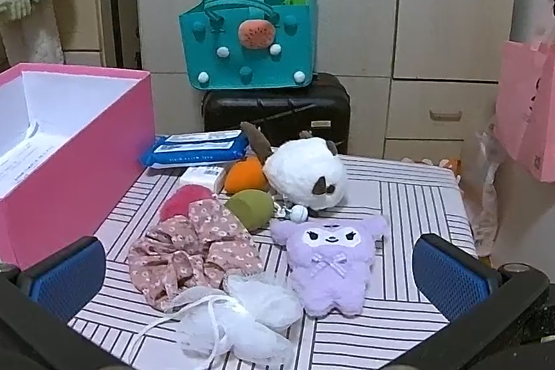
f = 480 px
A robot computes the horizontal offset from the pink floral scrunchie to the white round plush at pixel column 307, row 172 in image pixels, with x increasing rightward. Is that offset positive or negative?

Positive.

If we keep only the pixel columns to the left of the blue wipes pack's center, is the purple plush at pixel column 328, row 259's center kept?

No.

If you number the objects in this photo along a horizontal line so that the blue wipes pack gets a larger number than the white round plush at pixel column 307, row 172, do you start counting from the right or left?

Right.

Which half of the photo could you skip when looking for the pink floral scrunchie, left or right?

Right.

